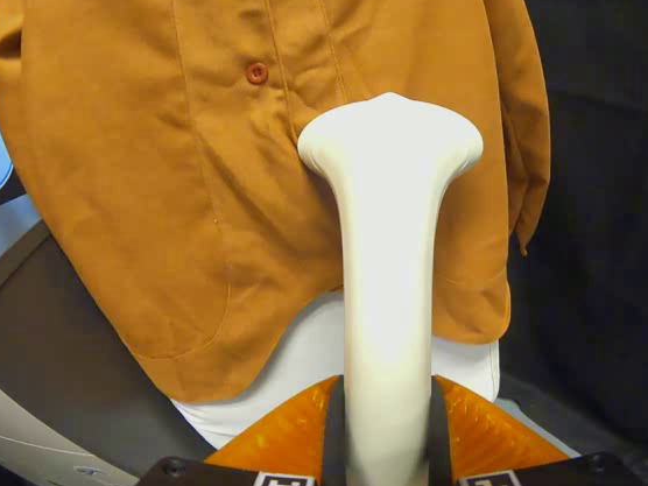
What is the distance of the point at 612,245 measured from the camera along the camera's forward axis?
0.56m

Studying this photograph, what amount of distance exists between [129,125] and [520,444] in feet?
0.98

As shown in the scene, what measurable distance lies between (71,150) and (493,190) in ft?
1.16

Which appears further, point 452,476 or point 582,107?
point 582,107

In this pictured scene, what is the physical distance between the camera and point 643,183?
0.46 m

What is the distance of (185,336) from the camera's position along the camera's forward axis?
0.29m

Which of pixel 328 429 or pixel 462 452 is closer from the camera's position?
pixel 462 452

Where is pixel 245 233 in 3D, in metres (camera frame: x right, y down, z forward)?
(-0.059, -0.007, 0.280)

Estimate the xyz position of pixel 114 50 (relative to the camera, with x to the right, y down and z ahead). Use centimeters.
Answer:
(-16.2, -15.3, 21.5)

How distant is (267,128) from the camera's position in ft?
0.84

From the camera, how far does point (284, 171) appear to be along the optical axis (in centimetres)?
26.3

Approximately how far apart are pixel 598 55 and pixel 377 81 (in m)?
0.52

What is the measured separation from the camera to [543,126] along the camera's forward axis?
1.029 ft

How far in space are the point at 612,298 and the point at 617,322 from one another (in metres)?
0.06

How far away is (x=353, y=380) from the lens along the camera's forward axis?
0.12 metres

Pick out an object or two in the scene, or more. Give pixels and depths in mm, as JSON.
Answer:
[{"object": "brown button-up shirt", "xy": [183, 124], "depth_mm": 247}, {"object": "white garment steamer", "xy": [389, 251], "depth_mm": 136}]

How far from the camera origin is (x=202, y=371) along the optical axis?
0.30 metres

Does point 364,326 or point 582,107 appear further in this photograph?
point 582,107
